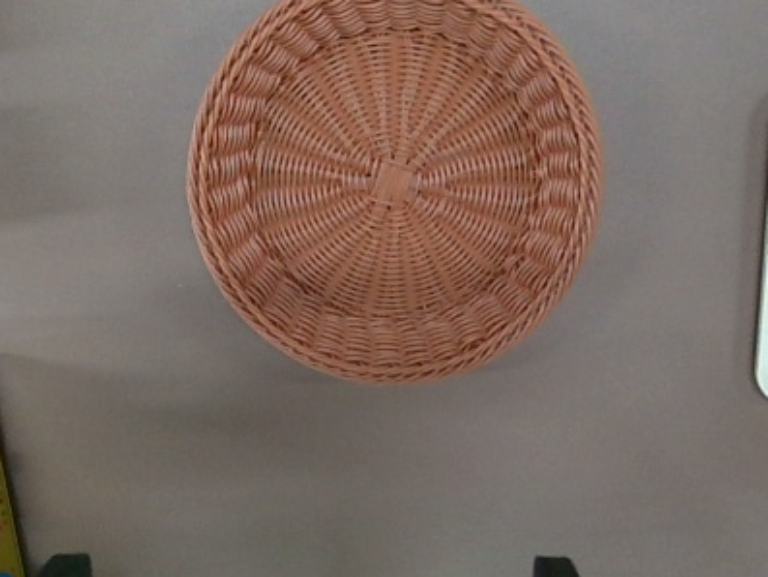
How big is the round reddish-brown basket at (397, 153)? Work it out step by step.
True span ≈ 29.1 cm
Edges: (248, 321), (543, 26)
Apparent span = √((543 − 248)² + (321 − 26)²) = 417 px
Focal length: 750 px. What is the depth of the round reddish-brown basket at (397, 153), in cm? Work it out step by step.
Depth = focal length × true span / apparent span = 750 × 29.1 / 417 = 52.3 cm
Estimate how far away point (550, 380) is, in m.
0.631
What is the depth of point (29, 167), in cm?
58.0
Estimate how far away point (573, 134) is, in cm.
52.4
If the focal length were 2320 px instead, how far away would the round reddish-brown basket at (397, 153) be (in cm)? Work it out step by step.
Depth = focal length × true span / apparent span = 2320 × 29.1 / 417 = 161.9 cm
